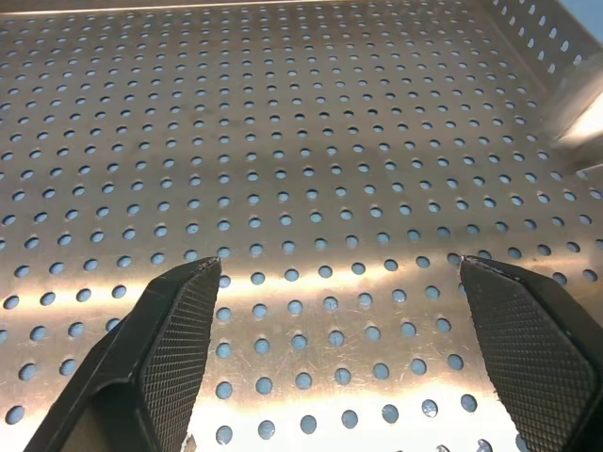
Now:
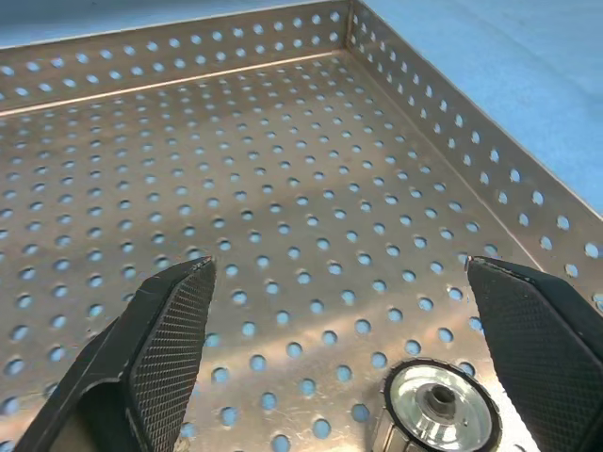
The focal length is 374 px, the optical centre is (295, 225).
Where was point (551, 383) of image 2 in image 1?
on the gripper
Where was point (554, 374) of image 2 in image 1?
on the gripper
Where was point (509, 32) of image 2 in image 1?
out of view
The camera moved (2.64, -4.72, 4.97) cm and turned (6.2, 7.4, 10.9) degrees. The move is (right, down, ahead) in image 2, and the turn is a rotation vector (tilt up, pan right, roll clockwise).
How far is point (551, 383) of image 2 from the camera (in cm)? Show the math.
Same point in image 1: it moves with the camera, so can't triangulate
Depth by eye ~ 6.8 cm
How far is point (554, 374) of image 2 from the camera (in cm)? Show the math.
Same point in image 1: it moves with the camera, so can't triangulate
Depth by eye ~ 6.7 cm
